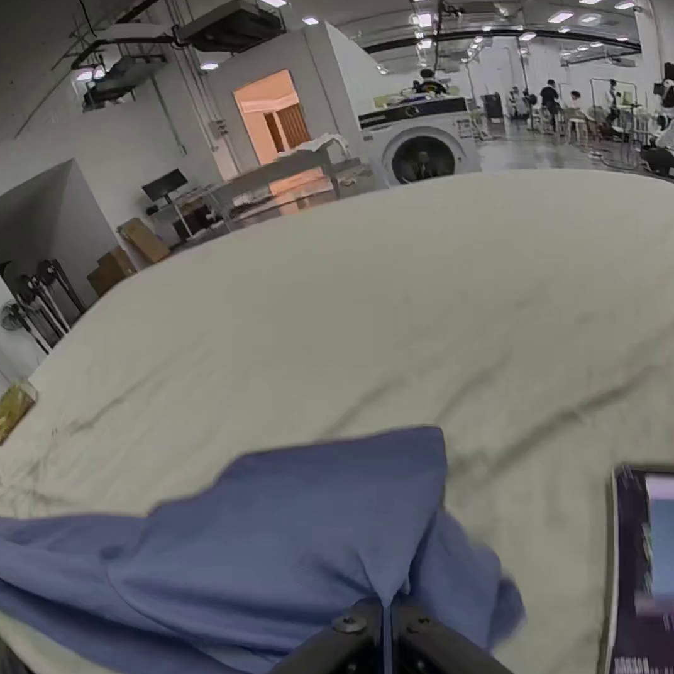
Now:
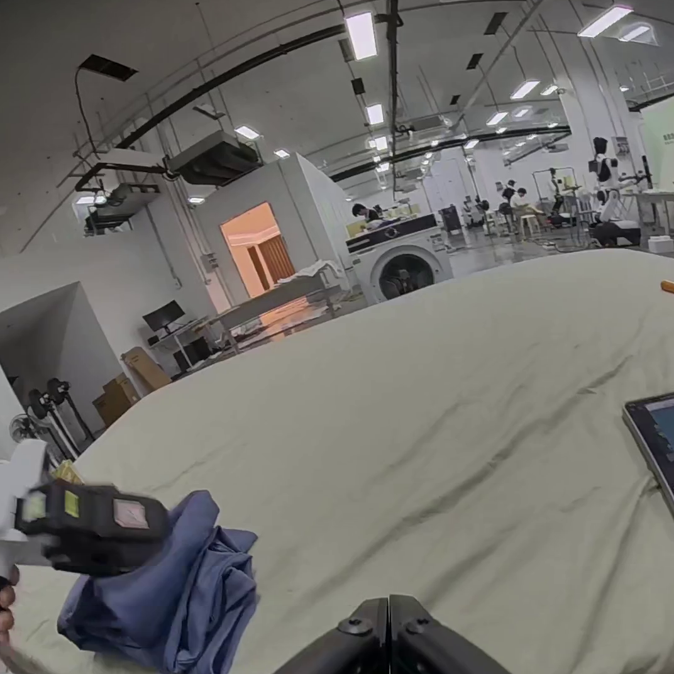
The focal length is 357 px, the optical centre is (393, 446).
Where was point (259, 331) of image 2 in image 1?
[268, 199]
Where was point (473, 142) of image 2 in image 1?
[529, 35]
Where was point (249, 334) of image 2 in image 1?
[255, 203]
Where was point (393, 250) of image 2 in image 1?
[411, 131]
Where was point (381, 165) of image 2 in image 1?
[423, 42]
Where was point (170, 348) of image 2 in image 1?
[169, 217]
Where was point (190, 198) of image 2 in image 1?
[202, 65]
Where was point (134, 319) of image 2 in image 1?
[132, 190]
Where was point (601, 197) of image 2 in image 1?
[661, 122]
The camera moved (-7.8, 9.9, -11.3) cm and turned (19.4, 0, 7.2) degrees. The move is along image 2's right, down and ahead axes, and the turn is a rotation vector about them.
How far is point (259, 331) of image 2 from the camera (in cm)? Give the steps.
Match in image 1: (268, 199)
Lens distortion: too large to triangulate
Estimated depth ≈ 622.8 cm
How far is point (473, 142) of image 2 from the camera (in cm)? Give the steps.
Match in image 1: (529, 35)
Lens distortion: too large to triangulate
Estimated depth ≈ 594.7 cm
